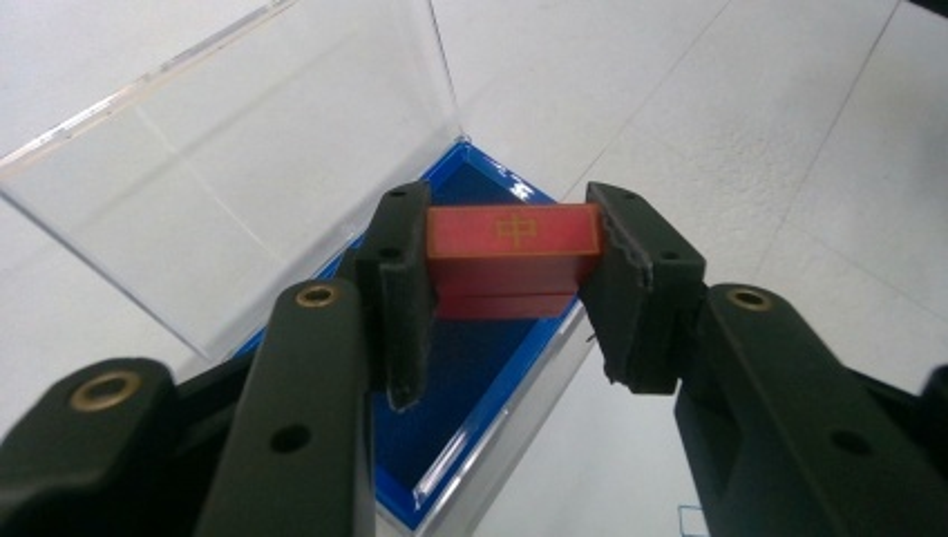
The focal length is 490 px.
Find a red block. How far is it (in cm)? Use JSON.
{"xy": [515, 253], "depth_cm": 7.9}
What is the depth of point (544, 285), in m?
0.094
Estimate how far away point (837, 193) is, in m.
0.252
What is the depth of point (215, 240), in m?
0.189
